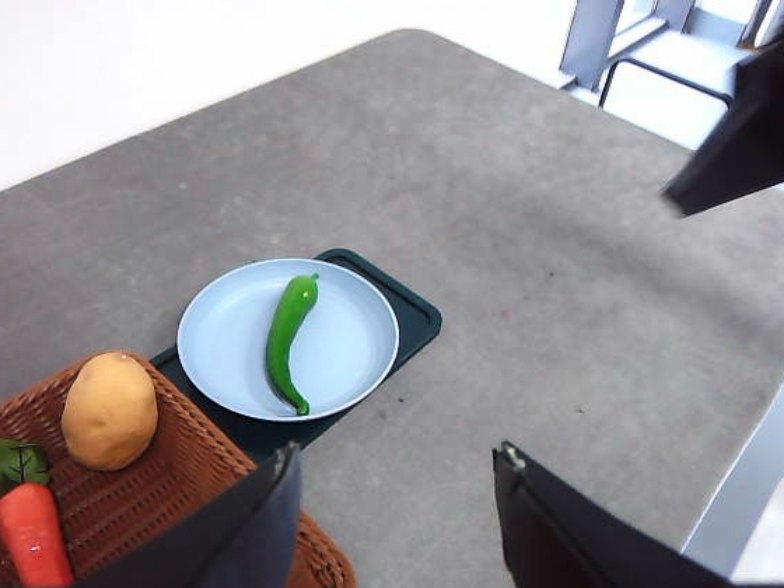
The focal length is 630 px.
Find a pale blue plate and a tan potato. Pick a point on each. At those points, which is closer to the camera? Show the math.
Pale blue plate: pixel (343, 350), depth ≈ 61.4 cm
Tan potato: pixel (111, 416), depth ≈ 45.5 cm
Comparison: 45.5 < 61.4
Closer: tan potato
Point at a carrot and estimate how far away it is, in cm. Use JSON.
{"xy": [27, 521], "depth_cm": 43.2}
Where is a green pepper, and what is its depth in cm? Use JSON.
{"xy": [300, 294], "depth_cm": 62.4}
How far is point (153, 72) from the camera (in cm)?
80.9
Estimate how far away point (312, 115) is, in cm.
89.8
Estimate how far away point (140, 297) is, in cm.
64.7
